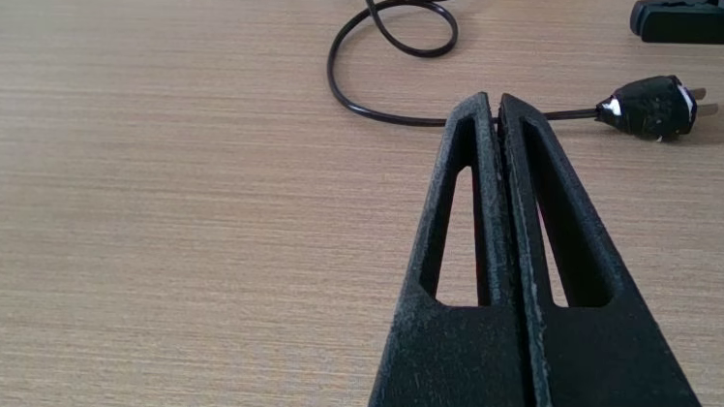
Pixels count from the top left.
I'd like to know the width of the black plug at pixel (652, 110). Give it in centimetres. about 3.1 centimetres
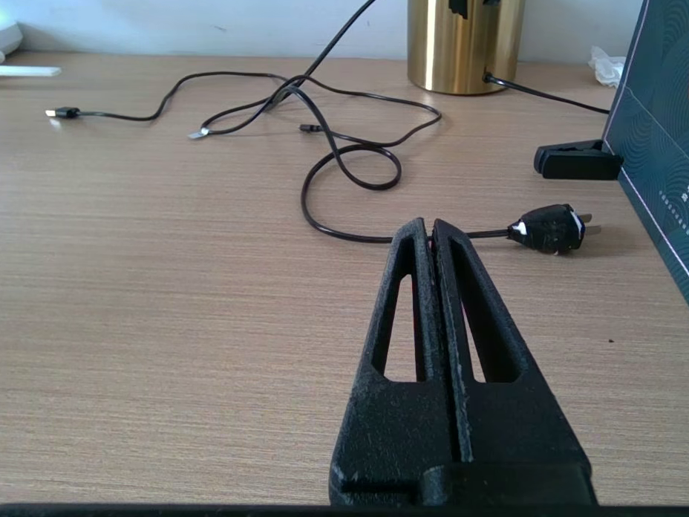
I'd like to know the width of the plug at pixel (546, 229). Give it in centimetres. about 3.0 centimetres
